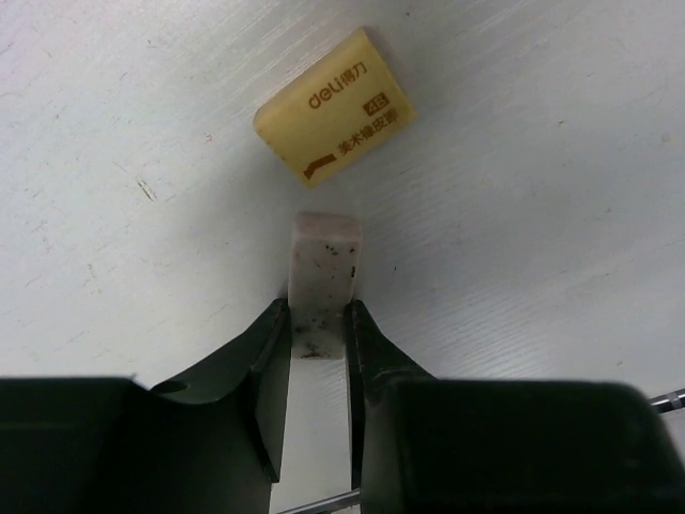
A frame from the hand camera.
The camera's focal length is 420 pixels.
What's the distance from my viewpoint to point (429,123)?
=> 10.9 centimetres
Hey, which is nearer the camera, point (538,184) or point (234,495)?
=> point (234,495)
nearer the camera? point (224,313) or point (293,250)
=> point (293,250)
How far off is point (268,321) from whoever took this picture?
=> 11.8 centimetres
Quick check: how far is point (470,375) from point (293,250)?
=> 10.0 centimetres
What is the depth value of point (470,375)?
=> 17.6 centimetres
